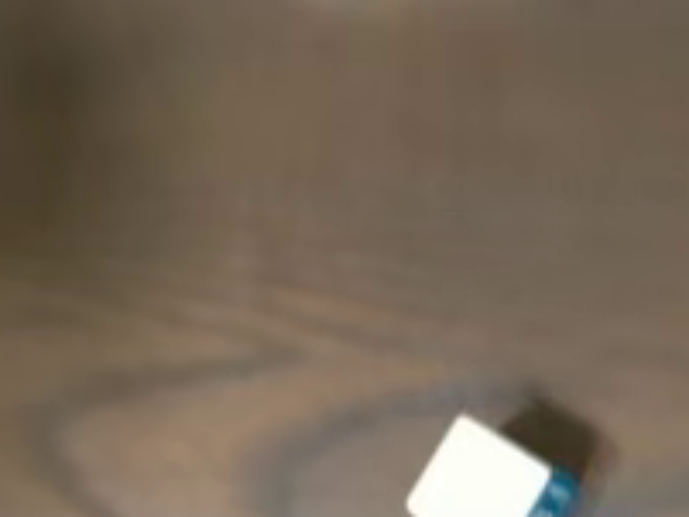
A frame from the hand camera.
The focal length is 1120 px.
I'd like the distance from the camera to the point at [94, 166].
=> 420 mm
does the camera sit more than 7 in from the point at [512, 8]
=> yes
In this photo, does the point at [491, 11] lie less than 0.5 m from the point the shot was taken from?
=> yes
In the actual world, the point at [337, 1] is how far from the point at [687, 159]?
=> 139 mm
